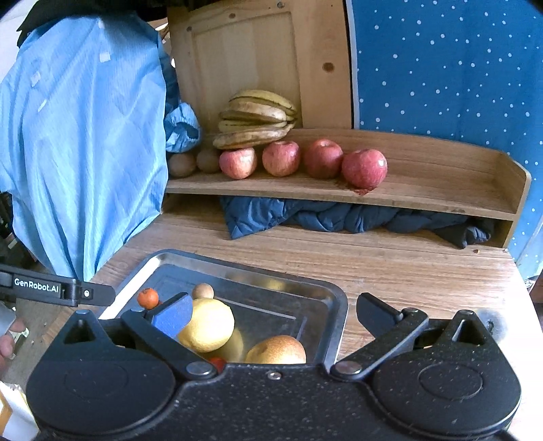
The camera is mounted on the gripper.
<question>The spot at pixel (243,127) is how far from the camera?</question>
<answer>39.9 centimetres</answer>
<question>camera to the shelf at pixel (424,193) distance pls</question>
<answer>33.7 centimetres</answer>
